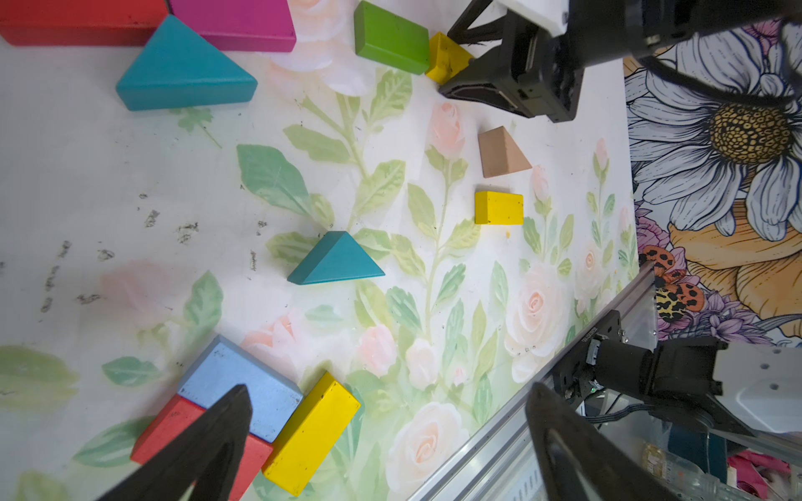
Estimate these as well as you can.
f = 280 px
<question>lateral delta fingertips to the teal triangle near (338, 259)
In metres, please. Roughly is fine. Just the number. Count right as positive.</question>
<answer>-0.03</answer>
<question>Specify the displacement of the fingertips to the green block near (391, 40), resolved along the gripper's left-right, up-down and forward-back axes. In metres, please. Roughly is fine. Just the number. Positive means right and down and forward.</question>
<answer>(+0.00, -0.12, +0.19)</answer>
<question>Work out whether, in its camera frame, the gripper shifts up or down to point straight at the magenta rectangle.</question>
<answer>up</answer>
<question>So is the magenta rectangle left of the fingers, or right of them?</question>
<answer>left</answer>
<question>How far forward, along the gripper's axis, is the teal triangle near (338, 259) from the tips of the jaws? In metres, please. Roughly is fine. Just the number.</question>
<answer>0.09</answer>
